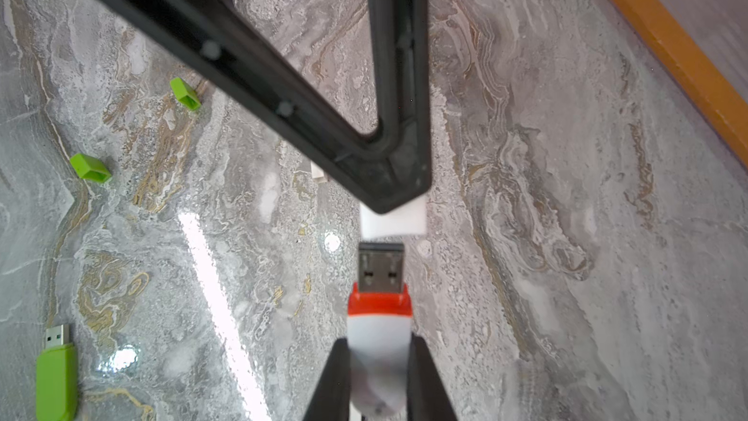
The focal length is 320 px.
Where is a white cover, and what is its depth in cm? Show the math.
Location: (394, 221)
Endpoints: (359, 221), (426, 214)
Apparent size = √((426 − 359)² + (221 − 214)²) = 67 px
Actual size ≈ 1.6 cm
Distance from the camera = focal length × actual size / apparent size = 320 × 1.6 / 67 = 7.6 cm
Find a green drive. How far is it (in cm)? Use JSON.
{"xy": [56, 381], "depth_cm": 19.8}
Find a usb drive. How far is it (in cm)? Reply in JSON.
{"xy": [380, 369], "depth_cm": 8.0}
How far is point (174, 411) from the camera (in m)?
0.201
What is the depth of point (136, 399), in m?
0.203
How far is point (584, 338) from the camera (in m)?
0.206
